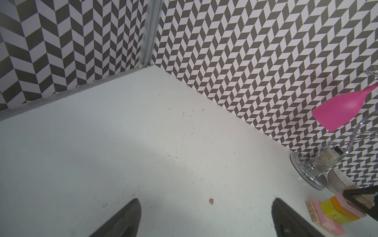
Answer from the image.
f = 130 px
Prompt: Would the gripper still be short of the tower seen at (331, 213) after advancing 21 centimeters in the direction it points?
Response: no

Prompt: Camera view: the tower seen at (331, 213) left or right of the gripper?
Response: right

